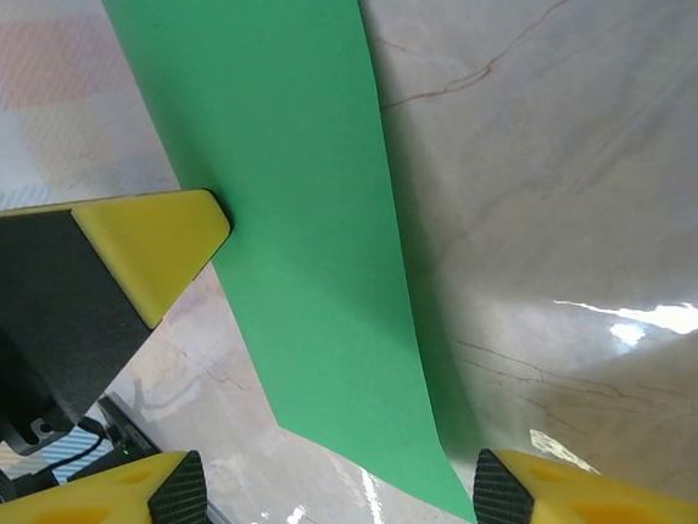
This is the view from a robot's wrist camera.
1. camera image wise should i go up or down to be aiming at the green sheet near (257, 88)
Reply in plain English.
Up.
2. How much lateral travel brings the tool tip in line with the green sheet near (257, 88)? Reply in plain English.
Looks like 18 mm to the left.
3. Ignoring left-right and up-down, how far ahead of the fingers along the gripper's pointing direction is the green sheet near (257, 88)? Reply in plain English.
The green sheet near (257, 88): 49 mm.
